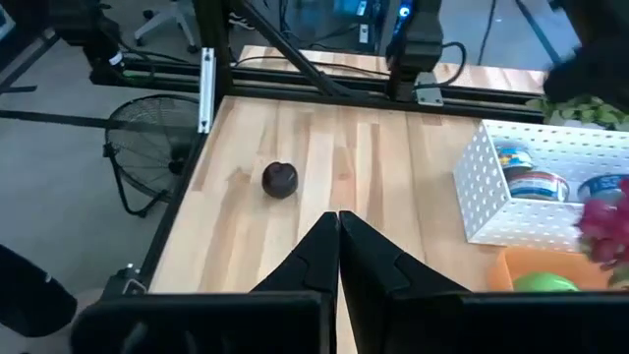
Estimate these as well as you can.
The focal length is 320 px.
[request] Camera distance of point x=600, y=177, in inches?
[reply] around 18.8 in
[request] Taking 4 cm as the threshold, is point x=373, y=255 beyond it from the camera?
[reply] yep
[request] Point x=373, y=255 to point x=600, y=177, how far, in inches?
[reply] around 22.9 in
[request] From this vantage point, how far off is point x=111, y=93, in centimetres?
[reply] around 193.5 cm
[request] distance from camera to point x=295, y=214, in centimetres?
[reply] around 50.0 cm
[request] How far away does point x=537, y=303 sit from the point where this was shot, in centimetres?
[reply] around 3.6 cm
